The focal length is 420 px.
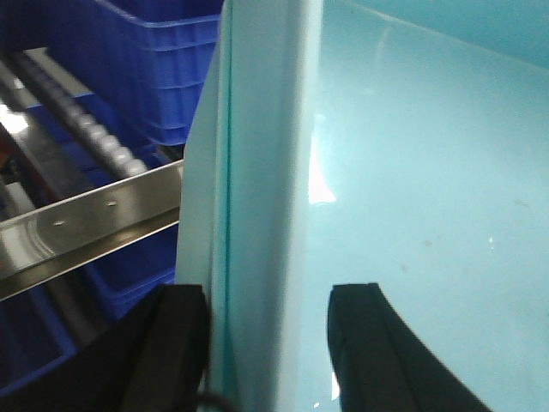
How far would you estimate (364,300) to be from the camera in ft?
0.31

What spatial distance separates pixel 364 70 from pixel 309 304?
0.12 m

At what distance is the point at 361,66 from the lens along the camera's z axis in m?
0.21

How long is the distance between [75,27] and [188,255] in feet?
1.96

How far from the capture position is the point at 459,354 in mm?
202

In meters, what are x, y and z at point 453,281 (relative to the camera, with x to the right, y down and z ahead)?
(0.093, 0.047, 0.210)

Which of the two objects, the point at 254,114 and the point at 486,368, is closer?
the point at 254,114

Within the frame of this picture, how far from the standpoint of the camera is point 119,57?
1.844ft

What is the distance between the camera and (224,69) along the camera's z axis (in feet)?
0.41

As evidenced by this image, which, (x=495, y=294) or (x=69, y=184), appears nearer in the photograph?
(x=495, y=294)

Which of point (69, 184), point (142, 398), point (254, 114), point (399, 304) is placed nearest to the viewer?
point (142, 398)

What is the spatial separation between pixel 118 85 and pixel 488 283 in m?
0.54

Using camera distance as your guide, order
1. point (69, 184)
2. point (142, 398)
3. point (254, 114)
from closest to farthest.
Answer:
point (142, 398)
point (254, 114)
point (69, 184)

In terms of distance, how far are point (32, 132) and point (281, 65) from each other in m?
0.56

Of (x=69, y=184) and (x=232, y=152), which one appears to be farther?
(x=69, y=184)

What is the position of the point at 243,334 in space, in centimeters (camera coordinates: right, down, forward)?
(-0.5, 3.4, 9.9)

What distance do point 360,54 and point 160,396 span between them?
18.8cm

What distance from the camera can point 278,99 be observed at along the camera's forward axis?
0.09 m

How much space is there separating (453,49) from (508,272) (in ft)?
0.41

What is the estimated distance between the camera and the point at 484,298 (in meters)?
0.21

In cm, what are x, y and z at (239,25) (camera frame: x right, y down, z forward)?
(-0.7, -4.5, 11.8)

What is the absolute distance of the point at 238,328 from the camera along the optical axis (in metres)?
0.10

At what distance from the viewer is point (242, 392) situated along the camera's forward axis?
102 mm
